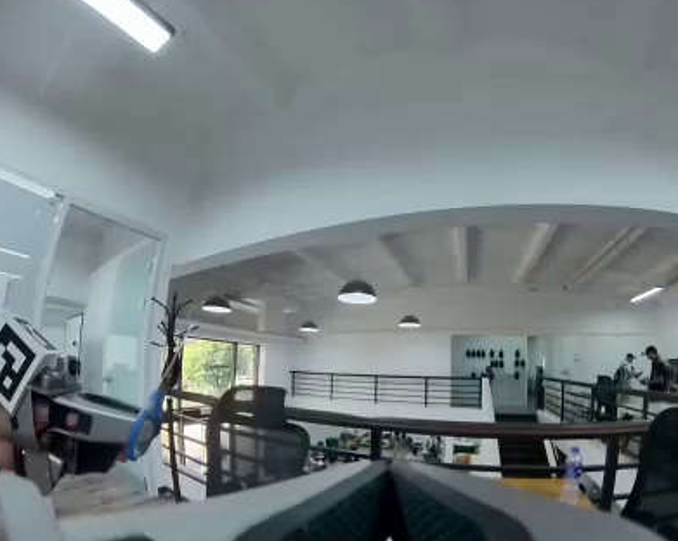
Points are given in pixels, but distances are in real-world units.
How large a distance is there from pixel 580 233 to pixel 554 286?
7.777ft

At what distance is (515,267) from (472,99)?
463.3cm

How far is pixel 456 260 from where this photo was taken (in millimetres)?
5157

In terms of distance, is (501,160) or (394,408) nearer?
(501,160)

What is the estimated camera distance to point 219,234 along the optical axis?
219.9 centimetres

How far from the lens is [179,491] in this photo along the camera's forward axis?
4.766 feet

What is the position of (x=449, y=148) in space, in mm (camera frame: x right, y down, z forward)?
(659, -803, 1552)

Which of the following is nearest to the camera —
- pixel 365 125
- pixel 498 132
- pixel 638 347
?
pixel 498 132

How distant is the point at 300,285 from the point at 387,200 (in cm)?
506.9

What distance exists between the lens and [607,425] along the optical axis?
0.694 meters

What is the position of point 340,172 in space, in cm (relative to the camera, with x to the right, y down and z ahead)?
(-0.1, -67.1, 182.8)

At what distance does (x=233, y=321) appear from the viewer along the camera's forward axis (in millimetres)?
5406

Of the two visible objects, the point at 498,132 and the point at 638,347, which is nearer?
the point at 498,132

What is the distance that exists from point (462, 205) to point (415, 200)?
10.79 inches

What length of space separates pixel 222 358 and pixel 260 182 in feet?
18.184

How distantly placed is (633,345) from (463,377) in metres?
4.383

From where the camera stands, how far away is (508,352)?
534.2 cm

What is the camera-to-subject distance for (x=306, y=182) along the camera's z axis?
76.20 inches

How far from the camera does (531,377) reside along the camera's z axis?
4.865 meters

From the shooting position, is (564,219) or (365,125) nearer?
(564,219)

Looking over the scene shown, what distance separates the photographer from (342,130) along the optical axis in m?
1.957

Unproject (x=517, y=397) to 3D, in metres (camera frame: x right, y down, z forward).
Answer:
(4.297, 2.959, 4.838)

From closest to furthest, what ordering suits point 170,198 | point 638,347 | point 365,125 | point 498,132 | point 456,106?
point 498,132
point 456,106
point 365,125
point 170,198
point 638,347
